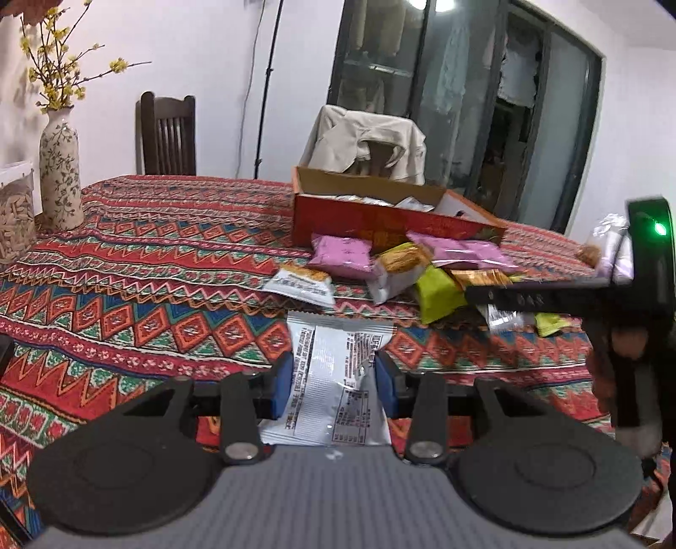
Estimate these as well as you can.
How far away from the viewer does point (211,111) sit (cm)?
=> 121.2 cm.
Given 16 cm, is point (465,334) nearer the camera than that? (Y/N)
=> N.
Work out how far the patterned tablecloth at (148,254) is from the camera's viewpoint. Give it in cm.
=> 33.4 cm.
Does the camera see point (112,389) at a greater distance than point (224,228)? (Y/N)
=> N.
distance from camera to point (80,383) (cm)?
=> 15.9 cm.
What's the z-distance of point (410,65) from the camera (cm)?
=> 181.6 cm.
